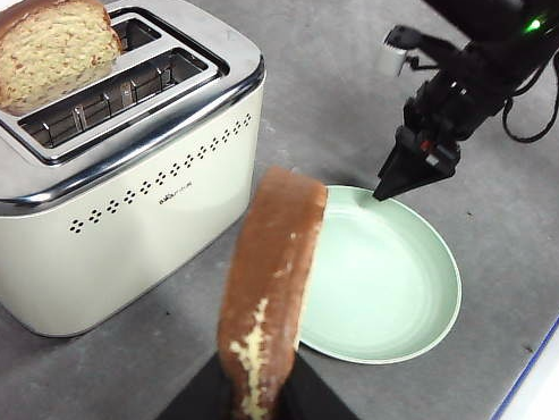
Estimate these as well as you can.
Estimate how far from the lens the bread near 265,288 is. No need to be exact. Reply in plain English.
Looking through the camera, the bread near 265,288 is about 9 cm away.

Depth-wise, which is further back, the spot at 497,124 or the spot at 98,297? Reply in plain English.
Ranking the spot at 497,124 and the spot at 98,297 by depth, the farther comes out as the spot at 497,124.

Give the depth of the spot at 363,66 relative to the camera. No need to be exact. Reply in plain English.
The depth at the spot at 363,66 is 77 cm.

Distance of the spot at 28,41 from the lens? No need to be exact. Reply in plain English.
The distance between the camera and the spot at 28,41 comes out to 35 cm.

